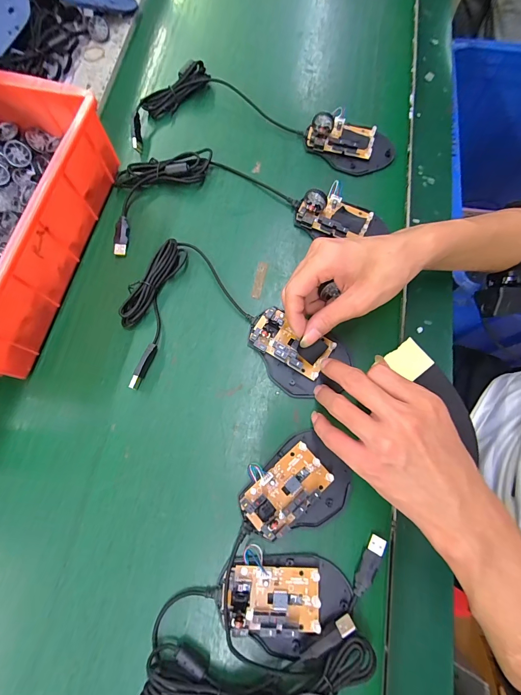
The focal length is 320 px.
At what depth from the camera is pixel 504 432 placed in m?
0.383

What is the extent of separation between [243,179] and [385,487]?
358 millimetres

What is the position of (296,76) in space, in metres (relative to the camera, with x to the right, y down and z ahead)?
(0.050, -0.373, 0.448)

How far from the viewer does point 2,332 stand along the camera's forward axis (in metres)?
0.281

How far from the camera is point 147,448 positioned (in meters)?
0.306

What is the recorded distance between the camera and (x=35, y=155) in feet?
1.203

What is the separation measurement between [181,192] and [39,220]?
6.15 inches

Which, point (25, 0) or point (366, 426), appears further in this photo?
point (25, 0)

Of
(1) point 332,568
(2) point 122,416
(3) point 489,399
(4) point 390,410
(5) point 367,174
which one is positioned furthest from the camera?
(3) point 489,399

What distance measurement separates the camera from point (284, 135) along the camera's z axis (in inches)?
15.86

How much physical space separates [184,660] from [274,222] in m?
0.414

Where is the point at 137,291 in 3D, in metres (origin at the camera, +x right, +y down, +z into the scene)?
(-0.127, -0.058, 0.335)

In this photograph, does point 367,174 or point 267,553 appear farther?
point 367,174

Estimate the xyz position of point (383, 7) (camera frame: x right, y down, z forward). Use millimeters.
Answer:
(178, -488, 468)

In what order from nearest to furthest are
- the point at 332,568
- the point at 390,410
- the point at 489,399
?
the point at 390,410 < the point at 332,568 < the point at 489,399

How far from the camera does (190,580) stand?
0.893 feet

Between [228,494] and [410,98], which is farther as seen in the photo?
[410,98]

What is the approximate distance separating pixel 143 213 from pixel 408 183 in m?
0.320

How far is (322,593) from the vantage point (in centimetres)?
26.4

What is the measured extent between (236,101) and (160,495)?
46.9 cm

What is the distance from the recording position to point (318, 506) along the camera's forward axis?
28.4 centimetres

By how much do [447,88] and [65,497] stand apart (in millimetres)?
653

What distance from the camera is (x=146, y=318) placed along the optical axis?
341 millimetres
